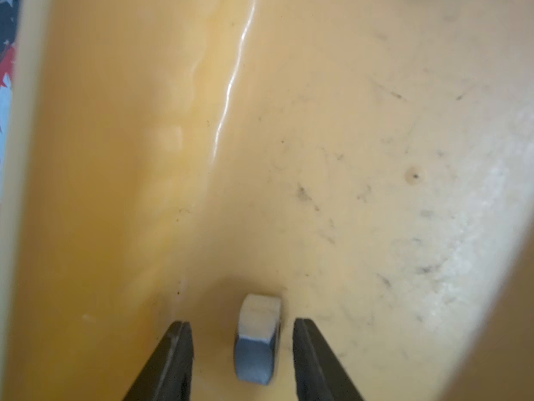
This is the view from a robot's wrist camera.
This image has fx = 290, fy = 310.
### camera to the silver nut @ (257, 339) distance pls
Estimated at 9.3 centimeters.

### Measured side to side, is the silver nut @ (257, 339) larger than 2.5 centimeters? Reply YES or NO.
NO

